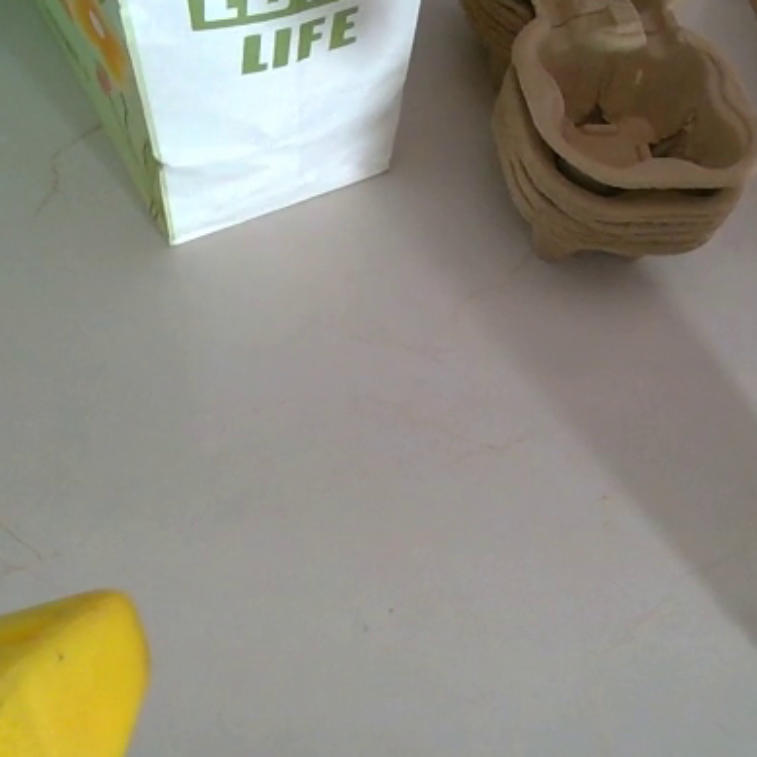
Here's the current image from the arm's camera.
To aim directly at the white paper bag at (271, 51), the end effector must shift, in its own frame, up.
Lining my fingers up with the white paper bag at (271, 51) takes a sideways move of 8 centimetres to the left.
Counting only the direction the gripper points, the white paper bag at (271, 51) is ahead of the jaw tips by 21 centimetres.
